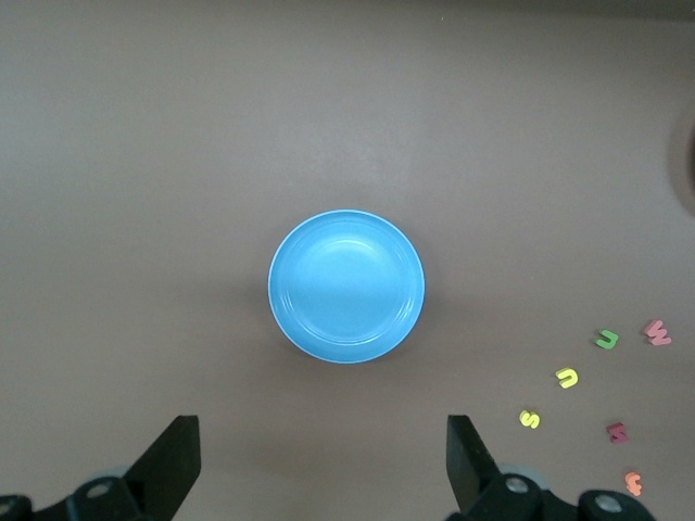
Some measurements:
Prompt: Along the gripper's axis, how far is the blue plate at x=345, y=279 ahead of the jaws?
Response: 38.7 centimetres along the approach axis.

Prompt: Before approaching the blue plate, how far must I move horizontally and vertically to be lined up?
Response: It needs 0.3 centimetres to the right and 1.0 centimetres up.

